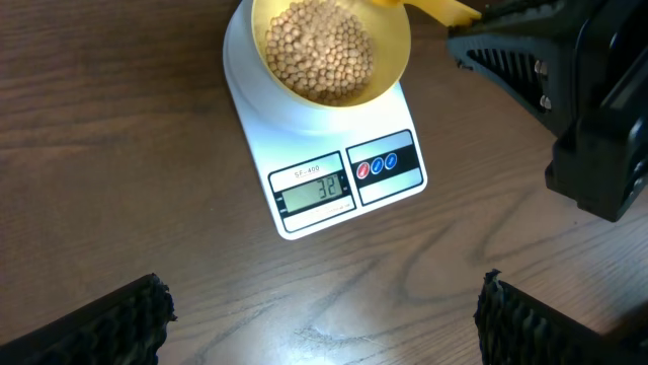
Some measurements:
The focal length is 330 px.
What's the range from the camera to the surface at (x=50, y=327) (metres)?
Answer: About 0.063 metres.
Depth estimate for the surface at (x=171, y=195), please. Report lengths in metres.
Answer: About 0.280 metres.
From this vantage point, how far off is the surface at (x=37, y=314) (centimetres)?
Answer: About 25.2 centimetres.
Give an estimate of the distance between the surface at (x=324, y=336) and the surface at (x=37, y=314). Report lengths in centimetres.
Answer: About 23.0 centimetres.
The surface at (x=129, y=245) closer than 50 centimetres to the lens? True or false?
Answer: True.
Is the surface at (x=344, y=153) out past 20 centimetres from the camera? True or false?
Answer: True.
